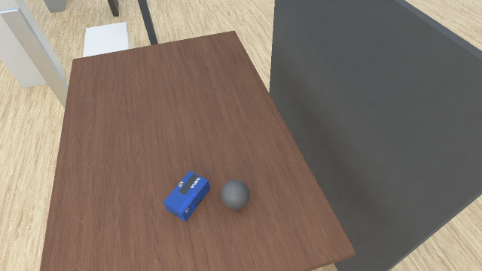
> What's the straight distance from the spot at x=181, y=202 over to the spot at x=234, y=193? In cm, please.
13
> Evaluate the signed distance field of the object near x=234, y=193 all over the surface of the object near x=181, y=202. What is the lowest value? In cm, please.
4
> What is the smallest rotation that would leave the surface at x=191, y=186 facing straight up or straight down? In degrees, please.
0
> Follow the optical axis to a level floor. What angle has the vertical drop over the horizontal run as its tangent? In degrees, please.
49
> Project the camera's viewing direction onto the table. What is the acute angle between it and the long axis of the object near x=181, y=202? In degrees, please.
33
